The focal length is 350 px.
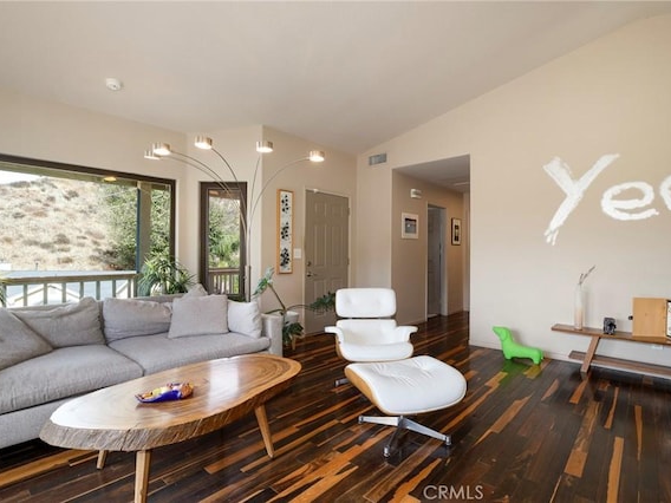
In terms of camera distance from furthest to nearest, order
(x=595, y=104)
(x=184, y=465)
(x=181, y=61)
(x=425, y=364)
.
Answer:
(x=595, y=104), (x=181, y=61), (x=425, y=364), (x=184, y=465)

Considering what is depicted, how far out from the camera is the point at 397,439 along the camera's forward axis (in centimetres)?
219

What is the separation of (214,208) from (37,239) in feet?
6.04

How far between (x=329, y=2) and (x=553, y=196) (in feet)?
10.2

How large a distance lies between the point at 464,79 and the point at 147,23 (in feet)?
10.5

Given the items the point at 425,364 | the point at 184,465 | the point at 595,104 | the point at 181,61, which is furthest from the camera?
the point at 595,104

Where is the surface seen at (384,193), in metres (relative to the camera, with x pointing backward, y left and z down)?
(-5.40, -0.76, -0.91)

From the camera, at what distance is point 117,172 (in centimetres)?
397

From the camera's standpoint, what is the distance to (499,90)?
4.27 meters

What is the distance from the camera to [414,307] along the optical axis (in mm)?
5780

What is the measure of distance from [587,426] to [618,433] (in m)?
0.16

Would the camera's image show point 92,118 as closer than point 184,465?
No

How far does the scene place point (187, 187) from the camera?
4.53m

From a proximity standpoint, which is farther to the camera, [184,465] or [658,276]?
[658,276]

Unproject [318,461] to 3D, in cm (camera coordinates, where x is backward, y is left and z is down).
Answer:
(-198, 10, 120)

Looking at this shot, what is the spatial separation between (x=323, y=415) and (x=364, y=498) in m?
0.89

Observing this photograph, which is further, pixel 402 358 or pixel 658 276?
pixel 658 276

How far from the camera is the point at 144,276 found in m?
4.09

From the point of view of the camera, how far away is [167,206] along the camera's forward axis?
14.5ft

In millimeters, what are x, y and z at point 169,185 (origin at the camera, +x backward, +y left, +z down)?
(-4421, 2127, -838)

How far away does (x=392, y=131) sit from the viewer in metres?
5.04

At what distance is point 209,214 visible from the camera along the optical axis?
4.56m

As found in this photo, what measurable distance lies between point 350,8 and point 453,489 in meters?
3.24
